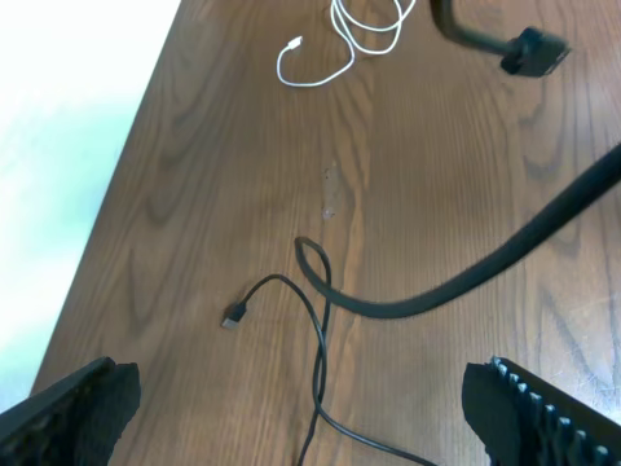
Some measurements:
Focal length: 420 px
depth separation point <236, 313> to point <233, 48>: 20.6 cm
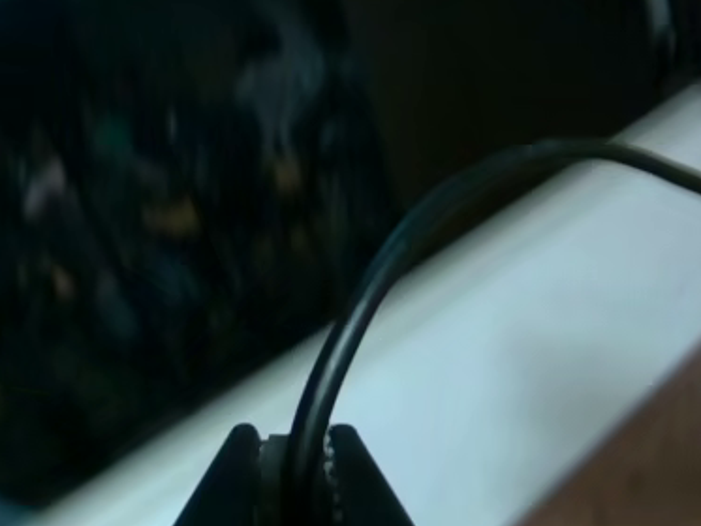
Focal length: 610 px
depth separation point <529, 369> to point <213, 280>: 69.3 cm
